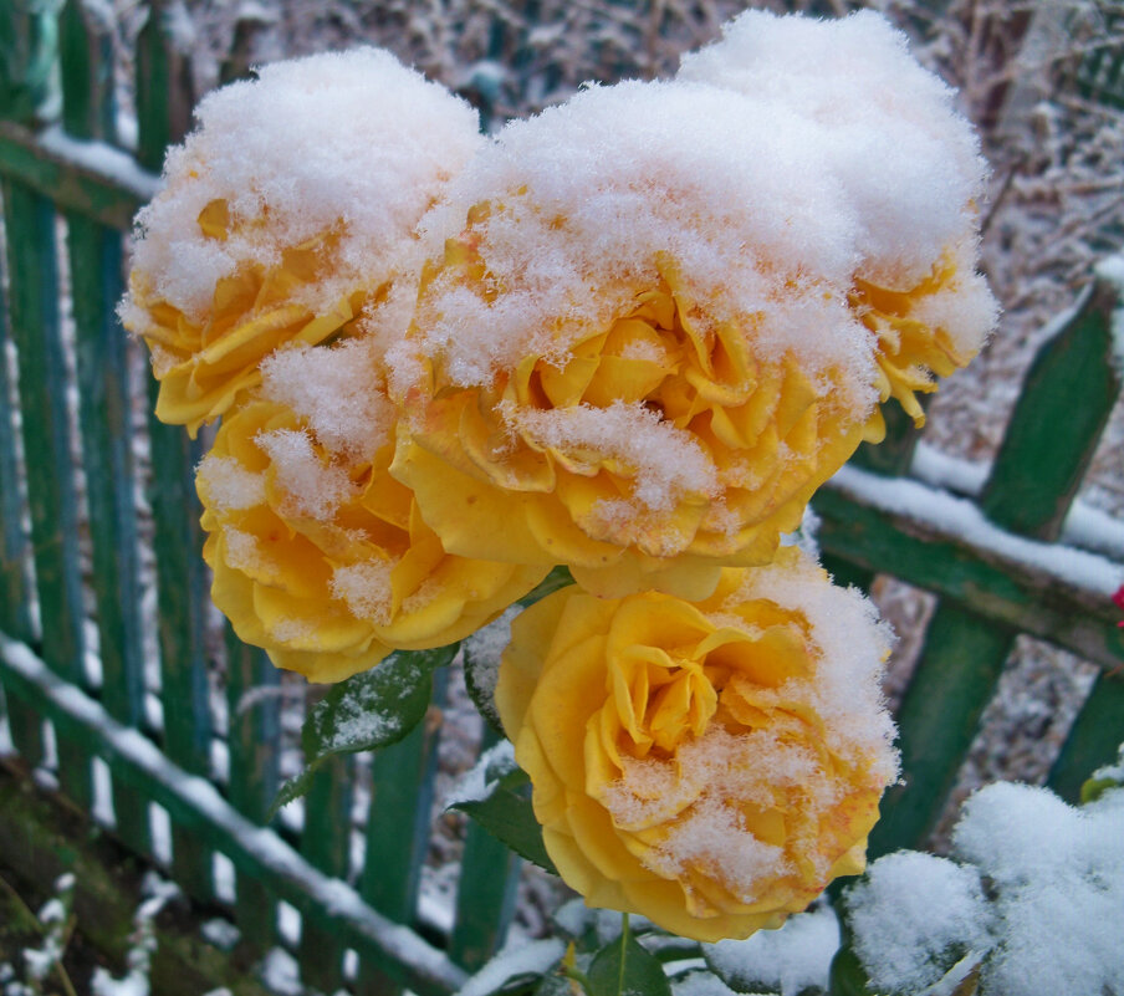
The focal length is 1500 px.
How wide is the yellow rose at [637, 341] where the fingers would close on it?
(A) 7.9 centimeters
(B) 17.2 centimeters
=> (A)
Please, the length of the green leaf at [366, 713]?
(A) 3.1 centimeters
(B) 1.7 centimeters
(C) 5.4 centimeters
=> (C)
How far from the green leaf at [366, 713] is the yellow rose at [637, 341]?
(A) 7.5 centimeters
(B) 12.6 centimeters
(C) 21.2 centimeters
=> (B)
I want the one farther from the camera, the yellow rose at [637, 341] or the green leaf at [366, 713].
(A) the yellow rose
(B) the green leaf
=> (B)
